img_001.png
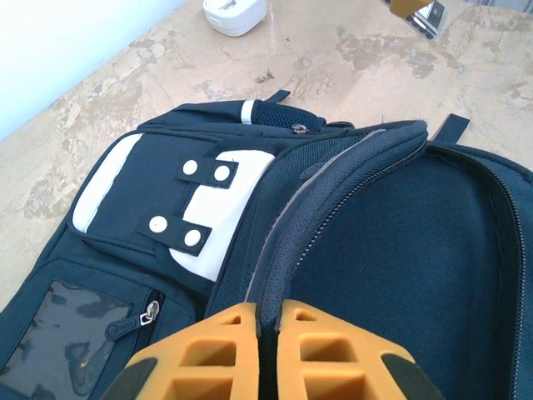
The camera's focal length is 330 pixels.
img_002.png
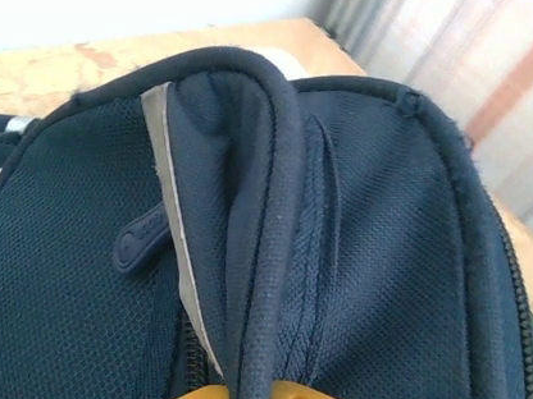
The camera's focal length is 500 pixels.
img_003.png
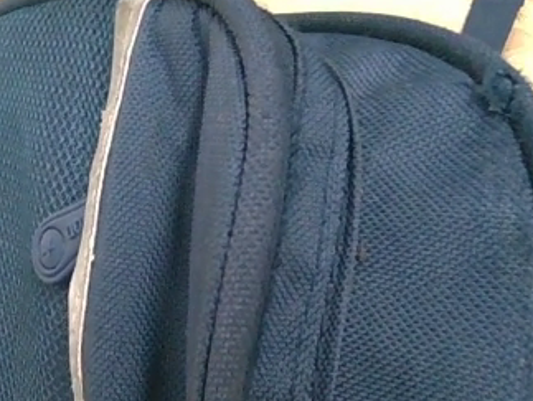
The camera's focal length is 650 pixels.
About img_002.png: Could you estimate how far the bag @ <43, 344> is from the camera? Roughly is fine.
0.12 metres
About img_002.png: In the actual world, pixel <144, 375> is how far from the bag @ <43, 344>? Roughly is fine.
0.03 metres
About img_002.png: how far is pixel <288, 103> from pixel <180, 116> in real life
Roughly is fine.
0.03 metres
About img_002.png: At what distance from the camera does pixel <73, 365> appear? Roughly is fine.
0.12 metres
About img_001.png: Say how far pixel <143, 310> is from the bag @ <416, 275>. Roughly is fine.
0.18 metres
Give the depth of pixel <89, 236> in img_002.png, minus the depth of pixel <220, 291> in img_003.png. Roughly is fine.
0.04 metres
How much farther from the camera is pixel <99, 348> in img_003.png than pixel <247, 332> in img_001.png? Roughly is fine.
0.04 metres
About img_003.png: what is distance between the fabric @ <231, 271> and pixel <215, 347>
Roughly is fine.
0.01 metres
